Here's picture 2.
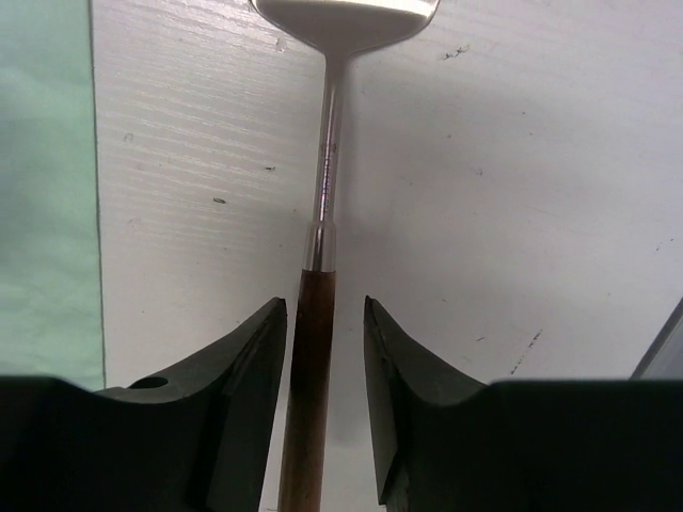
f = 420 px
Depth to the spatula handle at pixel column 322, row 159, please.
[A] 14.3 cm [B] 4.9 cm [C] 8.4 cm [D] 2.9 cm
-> A
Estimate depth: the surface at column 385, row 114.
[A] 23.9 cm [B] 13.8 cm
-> B
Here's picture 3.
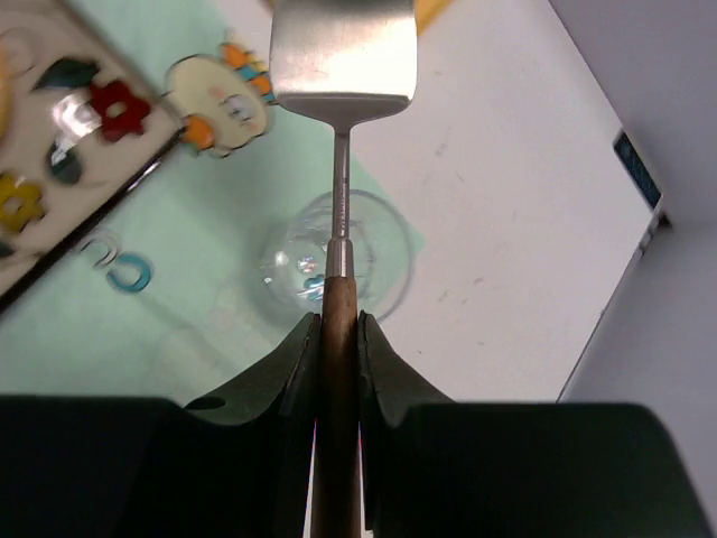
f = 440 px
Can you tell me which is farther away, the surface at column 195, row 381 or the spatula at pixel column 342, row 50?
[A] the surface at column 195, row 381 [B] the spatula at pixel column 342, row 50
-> A
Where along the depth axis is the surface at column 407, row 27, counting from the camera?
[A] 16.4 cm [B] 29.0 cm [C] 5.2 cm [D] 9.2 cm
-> A
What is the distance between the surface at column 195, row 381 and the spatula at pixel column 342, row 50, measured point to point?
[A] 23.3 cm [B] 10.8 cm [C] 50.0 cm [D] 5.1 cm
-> A
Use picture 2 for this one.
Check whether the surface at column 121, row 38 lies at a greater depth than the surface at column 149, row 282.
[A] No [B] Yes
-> A
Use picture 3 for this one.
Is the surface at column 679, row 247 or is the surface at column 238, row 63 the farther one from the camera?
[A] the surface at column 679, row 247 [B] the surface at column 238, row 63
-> A
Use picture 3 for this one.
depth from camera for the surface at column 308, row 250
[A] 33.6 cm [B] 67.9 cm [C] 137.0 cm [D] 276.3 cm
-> A
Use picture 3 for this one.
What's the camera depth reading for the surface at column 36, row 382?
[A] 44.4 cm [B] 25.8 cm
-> B
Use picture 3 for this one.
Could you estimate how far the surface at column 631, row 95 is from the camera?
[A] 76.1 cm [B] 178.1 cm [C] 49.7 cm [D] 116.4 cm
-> C
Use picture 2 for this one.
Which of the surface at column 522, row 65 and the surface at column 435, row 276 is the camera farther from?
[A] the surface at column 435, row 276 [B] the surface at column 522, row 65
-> A
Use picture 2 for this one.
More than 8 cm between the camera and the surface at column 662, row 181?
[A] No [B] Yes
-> B
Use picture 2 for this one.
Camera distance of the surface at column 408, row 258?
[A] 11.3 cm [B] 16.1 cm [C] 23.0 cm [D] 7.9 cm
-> B
